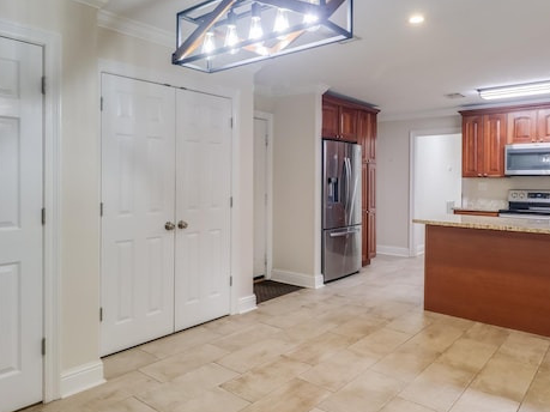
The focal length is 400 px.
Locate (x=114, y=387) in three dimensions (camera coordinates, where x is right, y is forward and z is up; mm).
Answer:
(-974, 2561, -1107)

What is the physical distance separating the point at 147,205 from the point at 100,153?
52 centimetres

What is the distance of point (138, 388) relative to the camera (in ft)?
8.31

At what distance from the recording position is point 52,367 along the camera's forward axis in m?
2.44

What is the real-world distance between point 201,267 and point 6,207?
1.61 m

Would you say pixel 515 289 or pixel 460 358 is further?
pixel 515 289

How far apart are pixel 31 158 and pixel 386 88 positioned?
12.8 ft

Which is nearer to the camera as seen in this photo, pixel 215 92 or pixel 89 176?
pixel 89 176

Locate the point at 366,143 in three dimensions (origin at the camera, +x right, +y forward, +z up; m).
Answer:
(1.36, 5.89, 0.93)

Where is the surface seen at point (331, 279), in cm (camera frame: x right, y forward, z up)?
(72, 508, -93)

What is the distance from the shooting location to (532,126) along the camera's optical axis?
16.9ft

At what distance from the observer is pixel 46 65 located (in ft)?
7.77

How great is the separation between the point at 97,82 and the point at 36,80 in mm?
364

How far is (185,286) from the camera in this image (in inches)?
136

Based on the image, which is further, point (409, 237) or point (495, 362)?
point (409, 237)

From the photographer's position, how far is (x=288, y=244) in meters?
5.07

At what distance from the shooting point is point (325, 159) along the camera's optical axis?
487 cm

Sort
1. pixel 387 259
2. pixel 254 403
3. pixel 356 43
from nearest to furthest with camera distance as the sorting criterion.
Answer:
pixel 254 403, pixel 356 43, pixel 387 259

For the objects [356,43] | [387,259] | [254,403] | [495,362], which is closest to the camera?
[254,403]

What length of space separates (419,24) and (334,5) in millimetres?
1729

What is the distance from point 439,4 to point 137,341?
10.5ft

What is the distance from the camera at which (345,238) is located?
522cm

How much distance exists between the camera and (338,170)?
5.06 meters
